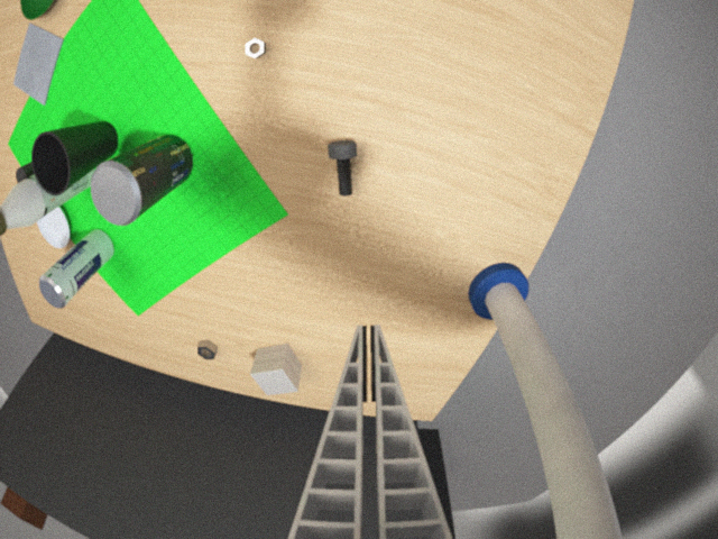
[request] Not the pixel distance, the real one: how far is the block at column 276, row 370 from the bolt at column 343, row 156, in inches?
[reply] They're about 12.5 inches apart.
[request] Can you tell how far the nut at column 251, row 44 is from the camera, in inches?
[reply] It's about 10.6 inches away.
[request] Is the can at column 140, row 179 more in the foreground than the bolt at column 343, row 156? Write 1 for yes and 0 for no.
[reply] 1
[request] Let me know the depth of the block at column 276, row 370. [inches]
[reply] It's about 18.0 inches away.
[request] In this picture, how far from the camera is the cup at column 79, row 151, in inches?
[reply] The camera is 9.5 inches from the cup at column 79, row 151.
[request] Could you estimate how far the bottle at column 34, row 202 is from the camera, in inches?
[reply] That's 9.2 inches.
